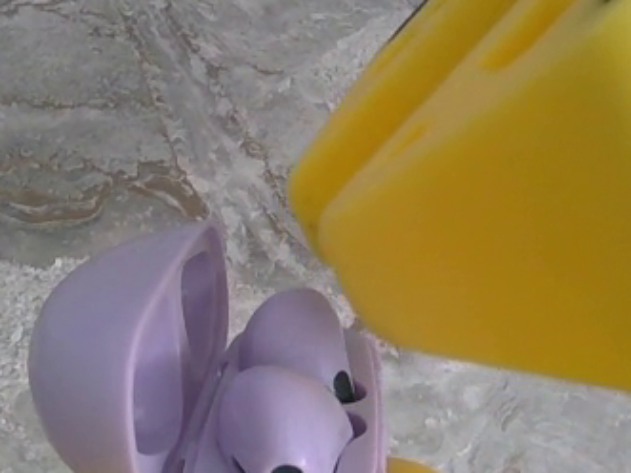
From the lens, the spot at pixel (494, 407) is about 30.0 centimeters away.
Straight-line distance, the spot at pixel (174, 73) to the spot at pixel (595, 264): 28.1 centimeters.
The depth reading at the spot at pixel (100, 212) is 25.6 centimeters.
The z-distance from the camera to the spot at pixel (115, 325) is 6.8 centimeters.
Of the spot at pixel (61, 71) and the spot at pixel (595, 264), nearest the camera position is the spot at pixel (595, 264).
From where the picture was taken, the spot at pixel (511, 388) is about 31.2 centimeters away.
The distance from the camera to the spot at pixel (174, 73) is 31.8 centimeters.
